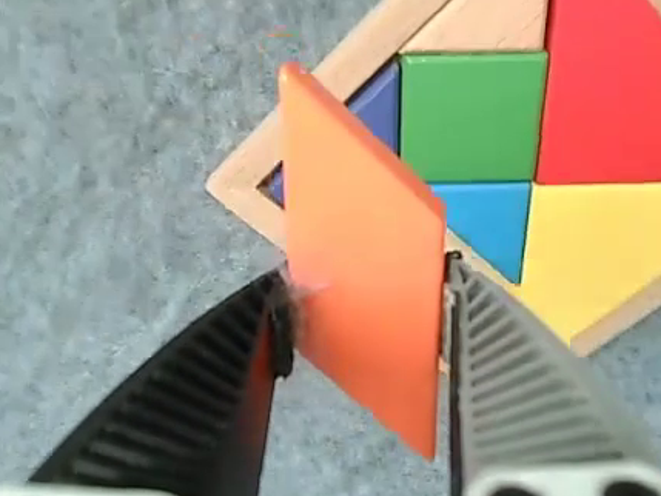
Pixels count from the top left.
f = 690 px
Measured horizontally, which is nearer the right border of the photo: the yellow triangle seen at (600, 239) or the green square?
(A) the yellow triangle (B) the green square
A

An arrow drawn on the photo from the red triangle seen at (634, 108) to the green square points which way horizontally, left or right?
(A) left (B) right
A

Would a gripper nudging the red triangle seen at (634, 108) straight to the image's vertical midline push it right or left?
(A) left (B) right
A

